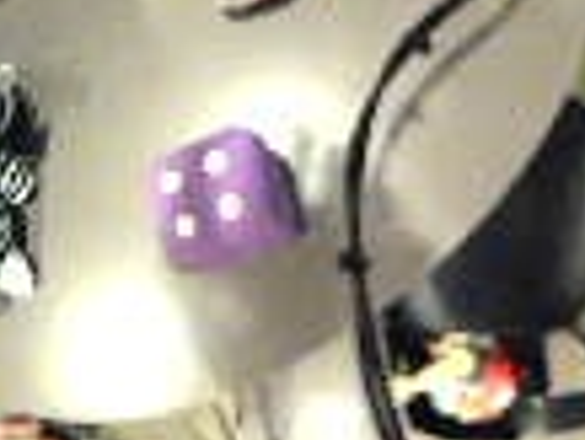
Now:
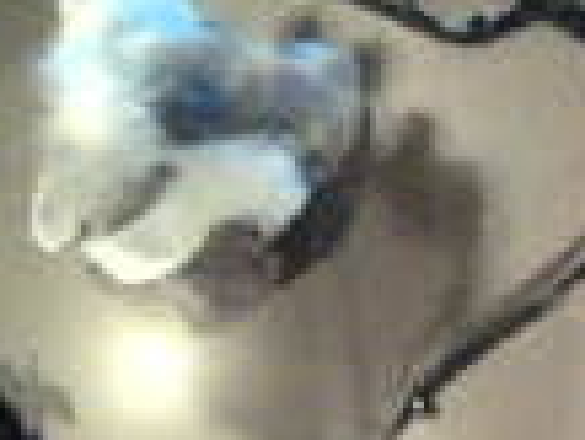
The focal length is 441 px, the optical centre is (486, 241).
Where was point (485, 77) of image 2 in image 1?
out of view
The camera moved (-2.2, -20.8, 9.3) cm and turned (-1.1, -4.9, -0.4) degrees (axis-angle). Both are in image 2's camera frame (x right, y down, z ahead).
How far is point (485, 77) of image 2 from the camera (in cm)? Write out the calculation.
In image 1: out of view, so can't triangulate
Estimated depth ≈ 20.2 cm
